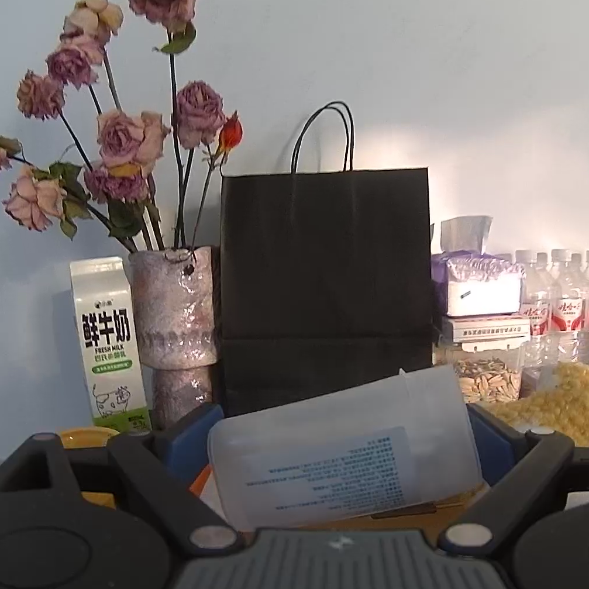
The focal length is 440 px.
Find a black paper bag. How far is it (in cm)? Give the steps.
Position in the image: (327, 298)
Endpoints: (221, 259), (428, 254)
Size in pixels = √((428 − 221)² + (259 − 254)²) = 207 px
True size ≈ 24.5 cm
Depth = focal length × true size ÷ size in pixels = 440 × 24.5 ÷ 207 = 52.1 cm
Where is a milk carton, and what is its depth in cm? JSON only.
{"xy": [99, 282], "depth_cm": 45.8}
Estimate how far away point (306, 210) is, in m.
0.511
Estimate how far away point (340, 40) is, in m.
0.575
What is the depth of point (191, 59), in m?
0.573
